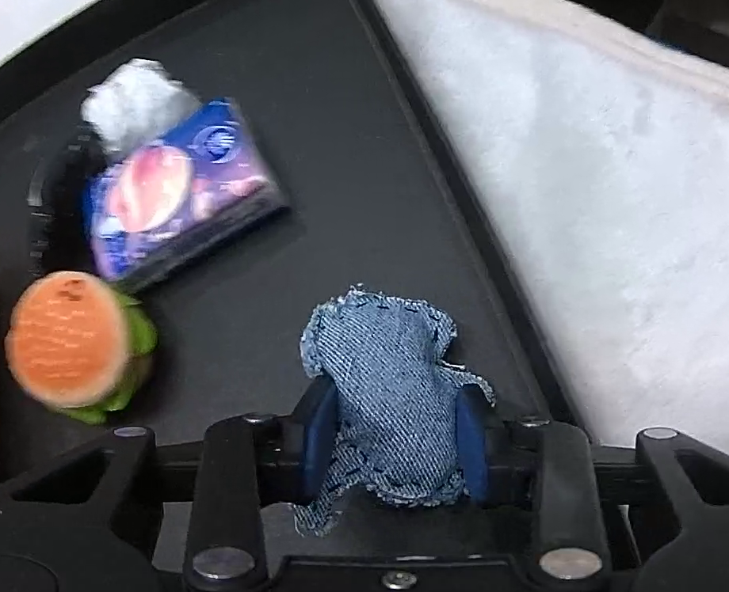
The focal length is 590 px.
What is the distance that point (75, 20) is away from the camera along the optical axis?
0.24m

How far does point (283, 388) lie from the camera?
181mm

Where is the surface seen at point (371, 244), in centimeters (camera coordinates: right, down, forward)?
(0.2, -1.7, 19.1)

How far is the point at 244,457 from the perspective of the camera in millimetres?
93

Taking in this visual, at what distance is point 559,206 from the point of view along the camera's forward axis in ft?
0.57

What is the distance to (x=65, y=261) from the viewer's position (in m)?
0.21

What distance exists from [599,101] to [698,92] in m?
0.04

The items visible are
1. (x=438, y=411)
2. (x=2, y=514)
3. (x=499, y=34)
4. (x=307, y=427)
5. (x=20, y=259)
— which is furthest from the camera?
(x=20, y=259)

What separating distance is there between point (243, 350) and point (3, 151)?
19.6 centimetres

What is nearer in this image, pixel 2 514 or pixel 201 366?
pixel 2 514

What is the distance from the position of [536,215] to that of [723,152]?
6.9 cm

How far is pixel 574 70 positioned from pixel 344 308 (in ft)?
0.39

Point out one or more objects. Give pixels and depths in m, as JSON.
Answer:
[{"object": "crumpled white wad", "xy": [134, 102], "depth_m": 0.210}, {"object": "black tray", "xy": [317, 73], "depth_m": 0.223}, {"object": "plush hamburger", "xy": [78, 351], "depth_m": 0.175}, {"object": "blue tissue pack", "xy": [181, 197], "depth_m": 0.192}, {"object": "denim pouch", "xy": [383, 387], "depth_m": 0.146}]

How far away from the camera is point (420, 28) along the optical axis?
0.21 m

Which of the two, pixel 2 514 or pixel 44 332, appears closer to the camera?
pixel 2 514

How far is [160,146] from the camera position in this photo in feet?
0.67

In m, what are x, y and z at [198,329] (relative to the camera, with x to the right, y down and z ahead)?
(-0.056, 0.012, 0.196)

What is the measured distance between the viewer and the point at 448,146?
0.17 meters
